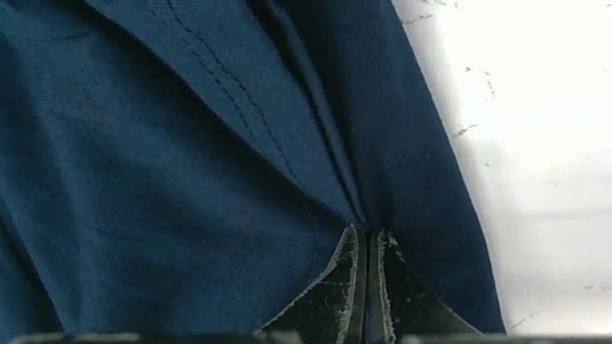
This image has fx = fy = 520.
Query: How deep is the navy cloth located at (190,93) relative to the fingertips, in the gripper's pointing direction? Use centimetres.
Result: 2.1 centimetres
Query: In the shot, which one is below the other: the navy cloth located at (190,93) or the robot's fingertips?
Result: the robot's fingertips
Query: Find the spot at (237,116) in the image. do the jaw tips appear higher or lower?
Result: lower
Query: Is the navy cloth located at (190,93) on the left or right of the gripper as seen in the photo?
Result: left
